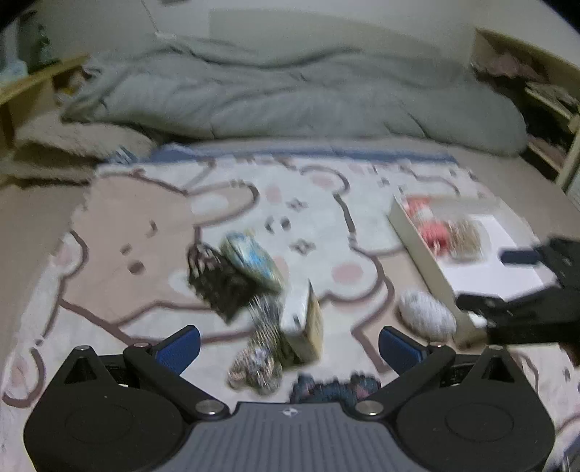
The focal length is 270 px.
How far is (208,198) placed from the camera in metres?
0.458

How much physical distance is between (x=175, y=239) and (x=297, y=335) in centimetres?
26.3

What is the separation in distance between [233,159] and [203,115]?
200 millimetres

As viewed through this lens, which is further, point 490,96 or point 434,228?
point 490,96

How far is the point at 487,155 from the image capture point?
2.616 ft

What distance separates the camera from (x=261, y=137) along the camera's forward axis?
26.29 inches

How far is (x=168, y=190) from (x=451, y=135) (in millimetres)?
933

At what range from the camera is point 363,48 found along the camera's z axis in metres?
0.859

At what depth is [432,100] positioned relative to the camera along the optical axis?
0.789 m

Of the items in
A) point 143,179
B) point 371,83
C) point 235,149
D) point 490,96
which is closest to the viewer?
point 143,179

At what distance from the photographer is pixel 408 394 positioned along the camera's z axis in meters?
0.065

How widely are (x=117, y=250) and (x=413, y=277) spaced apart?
459 millimetres

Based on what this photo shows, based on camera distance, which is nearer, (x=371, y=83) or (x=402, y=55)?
(x=371, y=83)

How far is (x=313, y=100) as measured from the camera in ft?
2.197

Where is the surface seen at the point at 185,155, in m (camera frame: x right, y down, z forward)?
(-0.226, -0.238, 0.518)

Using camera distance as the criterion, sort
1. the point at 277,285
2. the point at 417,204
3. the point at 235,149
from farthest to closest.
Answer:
the point at 235,149
the point at 417,204
the point at 277,285

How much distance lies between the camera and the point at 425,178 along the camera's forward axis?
564mm

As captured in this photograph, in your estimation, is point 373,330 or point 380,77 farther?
point 380,77

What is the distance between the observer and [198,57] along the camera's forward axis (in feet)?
2.187

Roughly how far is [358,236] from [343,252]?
49 mm

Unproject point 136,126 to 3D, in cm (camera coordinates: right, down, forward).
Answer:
(-39.1, -35.4, 54.4)

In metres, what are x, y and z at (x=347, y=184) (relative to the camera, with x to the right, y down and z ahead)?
(0.115, -0.159, 0.511)

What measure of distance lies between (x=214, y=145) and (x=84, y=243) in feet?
1.367
